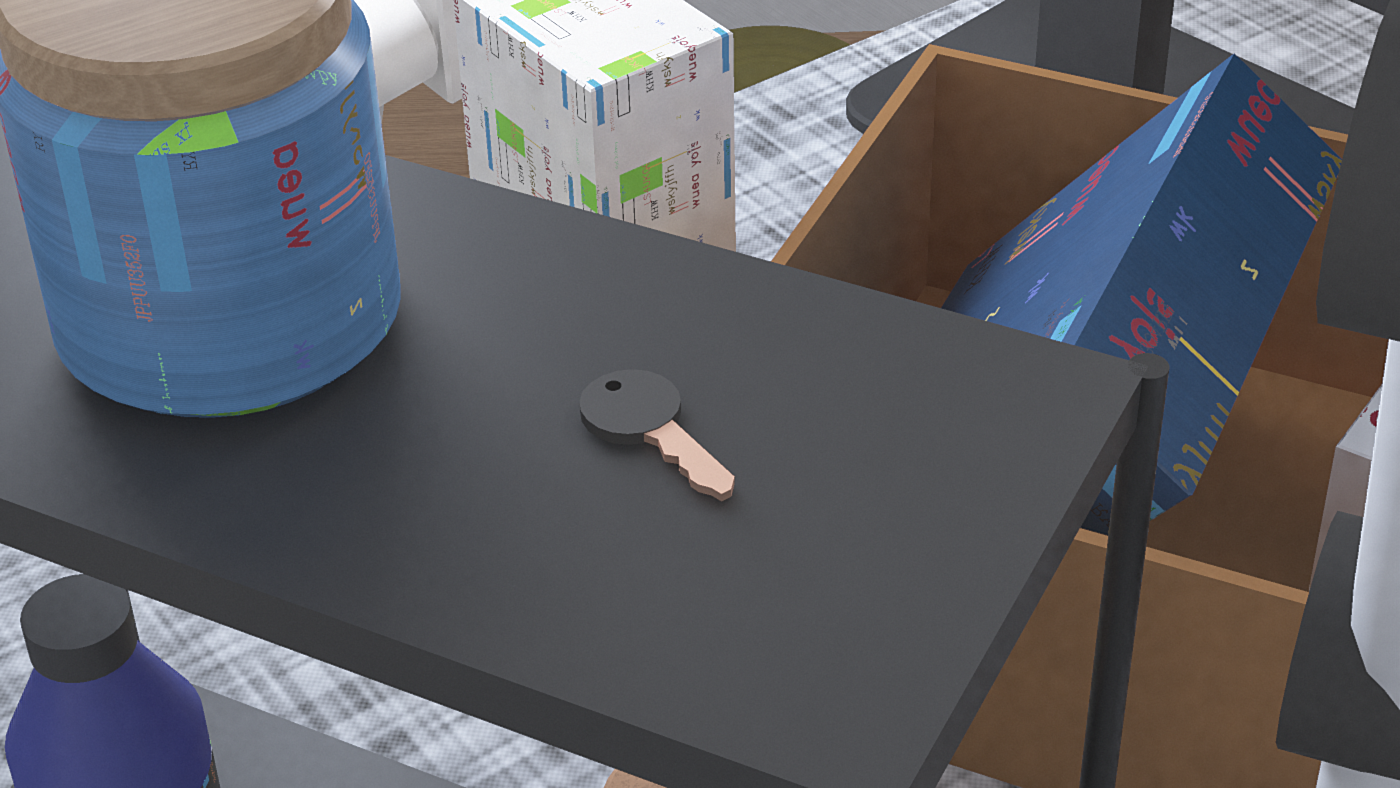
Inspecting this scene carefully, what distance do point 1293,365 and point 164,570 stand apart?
0.59 m

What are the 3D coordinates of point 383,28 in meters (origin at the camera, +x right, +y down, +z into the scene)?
(-0.136, -0.157, 1.055)

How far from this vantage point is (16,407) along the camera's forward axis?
0.59 m

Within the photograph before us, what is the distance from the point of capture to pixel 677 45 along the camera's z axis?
89.7 centimetres

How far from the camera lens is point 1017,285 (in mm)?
911

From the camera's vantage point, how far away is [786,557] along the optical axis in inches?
21.47

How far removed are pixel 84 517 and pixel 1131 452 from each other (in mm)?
251

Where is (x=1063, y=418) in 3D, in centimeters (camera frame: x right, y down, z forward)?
(8.6, 0.6, 58.1)

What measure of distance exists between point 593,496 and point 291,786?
0.32 meters

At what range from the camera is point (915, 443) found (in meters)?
0.57

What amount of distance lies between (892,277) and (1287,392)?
168 millimetres

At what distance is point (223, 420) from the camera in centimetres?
58.6

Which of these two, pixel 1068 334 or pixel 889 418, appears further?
pixel 1068 334

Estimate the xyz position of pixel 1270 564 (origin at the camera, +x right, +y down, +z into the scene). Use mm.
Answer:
(216, 64, 930)

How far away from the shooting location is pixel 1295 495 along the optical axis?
960 mm

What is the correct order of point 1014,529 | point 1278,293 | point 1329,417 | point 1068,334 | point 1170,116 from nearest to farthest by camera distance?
point 1014,529, point 1068,334, point 1278,293, point 1170,116, point 1329,417

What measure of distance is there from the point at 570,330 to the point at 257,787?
11.64 inches

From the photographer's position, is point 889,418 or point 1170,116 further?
point 1170,116

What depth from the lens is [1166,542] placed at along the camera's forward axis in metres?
0.94

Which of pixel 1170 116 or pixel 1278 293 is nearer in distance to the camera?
pixel 1278 293

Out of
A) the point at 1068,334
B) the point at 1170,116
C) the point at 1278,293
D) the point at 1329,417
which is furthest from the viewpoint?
the point at 1329,417

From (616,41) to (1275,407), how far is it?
314 millimetres

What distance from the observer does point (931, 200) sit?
3.416 feet
